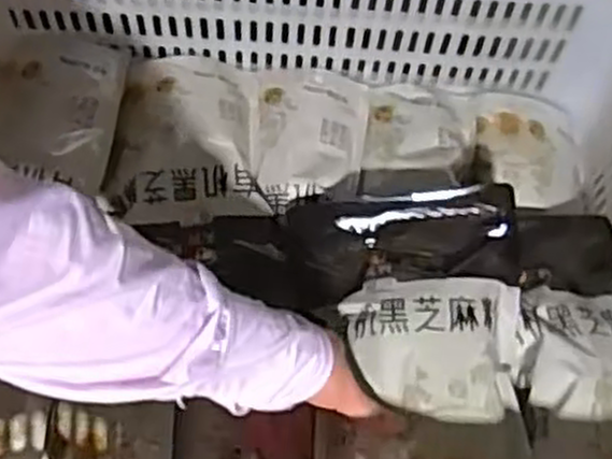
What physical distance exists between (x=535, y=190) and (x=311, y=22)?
9.33 inches

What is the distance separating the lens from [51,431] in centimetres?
61.3

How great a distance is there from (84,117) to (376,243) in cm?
26.7

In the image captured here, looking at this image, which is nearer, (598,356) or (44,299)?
(44,299)

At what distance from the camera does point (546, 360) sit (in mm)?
613

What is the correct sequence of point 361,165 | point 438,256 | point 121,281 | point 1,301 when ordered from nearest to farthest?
point 1,301 < point 121,281 < point 438,256 < point 361,165

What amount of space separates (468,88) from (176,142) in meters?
0.27

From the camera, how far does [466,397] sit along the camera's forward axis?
1.920 feet

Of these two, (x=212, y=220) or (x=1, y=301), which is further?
(x=212, y=220)

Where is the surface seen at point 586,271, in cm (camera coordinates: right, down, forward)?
(23.0, 3.4, 71.4)

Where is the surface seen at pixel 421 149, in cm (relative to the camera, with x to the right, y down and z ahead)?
(9.7, -6.7, 72.7)

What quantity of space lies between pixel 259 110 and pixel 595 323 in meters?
0.33

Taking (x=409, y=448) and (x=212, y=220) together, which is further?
(x=212, y=220)

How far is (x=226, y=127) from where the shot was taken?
2.341 ft

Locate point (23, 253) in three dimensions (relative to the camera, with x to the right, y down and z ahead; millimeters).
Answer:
(-124, 10, 373)

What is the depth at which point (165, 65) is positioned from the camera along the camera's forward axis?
2.456 feet

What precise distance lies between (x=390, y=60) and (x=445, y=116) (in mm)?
69

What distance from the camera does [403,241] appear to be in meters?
0.66

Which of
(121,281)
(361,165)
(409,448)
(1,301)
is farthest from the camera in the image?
(361,165)

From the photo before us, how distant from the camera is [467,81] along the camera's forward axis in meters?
0.78

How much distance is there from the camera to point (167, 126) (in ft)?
2.36

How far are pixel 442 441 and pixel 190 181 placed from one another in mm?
274

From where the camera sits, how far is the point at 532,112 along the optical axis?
2.604 ft
